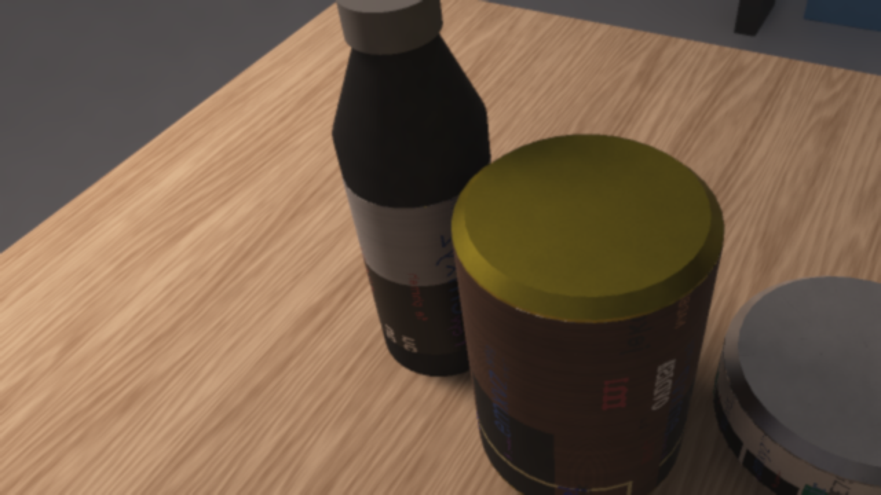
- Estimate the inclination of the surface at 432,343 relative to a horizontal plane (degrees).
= 90
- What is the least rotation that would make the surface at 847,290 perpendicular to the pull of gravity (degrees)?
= 0
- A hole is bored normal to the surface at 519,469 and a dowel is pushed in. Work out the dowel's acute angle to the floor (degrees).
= 0
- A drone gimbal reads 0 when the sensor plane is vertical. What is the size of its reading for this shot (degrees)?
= 44
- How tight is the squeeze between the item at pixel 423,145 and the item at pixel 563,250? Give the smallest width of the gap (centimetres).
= 0.9
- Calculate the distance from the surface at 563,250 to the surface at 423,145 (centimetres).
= 5.9
